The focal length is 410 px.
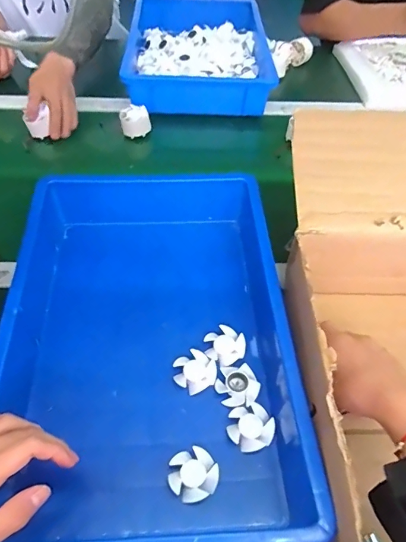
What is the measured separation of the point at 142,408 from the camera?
1.410 ft

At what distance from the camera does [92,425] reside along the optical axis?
16.36 inches

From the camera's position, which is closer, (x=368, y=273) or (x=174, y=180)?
(x=368, y=273)

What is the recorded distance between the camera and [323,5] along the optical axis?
3.214 ft

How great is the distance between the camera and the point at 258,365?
462 millimetres

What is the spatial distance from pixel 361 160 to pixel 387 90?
465mm

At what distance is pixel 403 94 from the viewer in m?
0.852

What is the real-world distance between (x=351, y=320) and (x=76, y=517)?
0.366 m

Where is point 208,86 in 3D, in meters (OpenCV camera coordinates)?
(0.009, -0.345, 0.776)

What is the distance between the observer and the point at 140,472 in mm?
388

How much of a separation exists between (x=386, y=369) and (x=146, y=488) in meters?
0.245

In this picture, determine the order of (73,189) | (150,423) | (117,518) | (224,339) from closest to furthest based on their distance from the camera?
(117,518)
(150,423)
(224,339)
(73,189)

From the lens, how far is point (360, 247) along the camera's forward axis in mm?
466

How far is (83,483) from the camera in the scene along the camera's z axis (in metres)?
0.382

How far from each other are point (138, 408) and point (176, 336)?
97mm

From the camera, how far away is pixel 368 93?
2.773 feet

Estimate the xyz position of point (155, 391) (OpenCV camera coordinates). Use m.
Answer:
(-0.052, 0.132, 0.442)

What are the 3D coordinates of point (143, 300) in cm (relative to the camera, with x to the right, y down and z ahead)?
(-7.9, 3.9, 53.7)

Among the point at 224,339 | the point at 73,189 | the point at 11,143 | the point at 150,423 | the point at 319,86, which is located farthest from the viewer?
the point at 319,86

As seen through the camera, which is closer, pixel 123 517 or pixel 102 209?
pixel 123 517

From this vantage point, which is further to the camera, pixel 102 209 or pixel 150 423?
pixel 102 209

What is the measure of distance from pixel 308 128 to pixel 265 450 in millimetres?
378

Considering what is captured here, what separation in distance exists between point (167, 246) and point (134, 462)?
0.292m
